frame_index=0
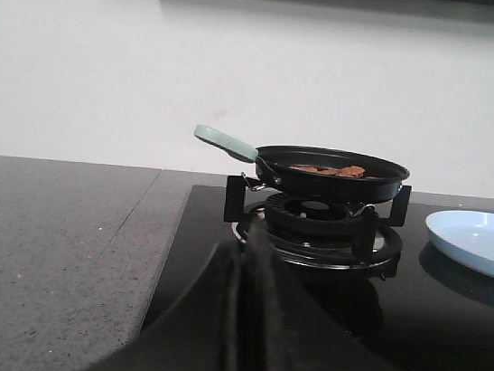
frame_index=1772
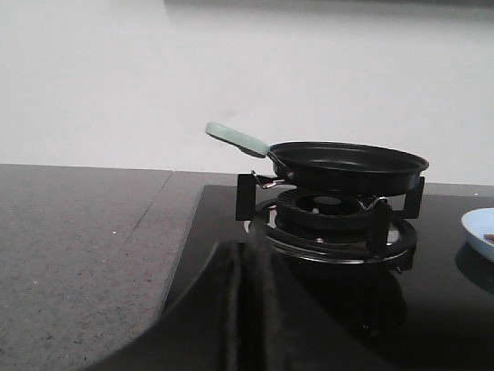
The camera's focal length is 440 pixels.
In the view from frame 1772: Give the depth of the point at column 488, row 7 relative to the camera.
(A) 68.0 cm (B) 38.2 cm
A
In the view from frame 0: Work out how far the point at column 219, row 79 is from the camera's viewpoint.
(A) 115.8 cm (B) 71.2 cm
B
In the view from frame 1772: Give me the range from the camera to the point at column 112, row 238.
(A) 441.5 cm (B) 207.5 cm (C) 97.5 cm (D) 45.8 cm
D
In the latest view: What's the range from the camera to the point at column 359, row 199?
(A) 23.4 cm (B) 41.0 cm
B
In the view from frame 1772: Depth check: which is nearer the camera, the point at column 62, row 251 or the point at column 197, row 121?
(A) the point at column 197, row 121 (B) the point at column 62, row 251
B
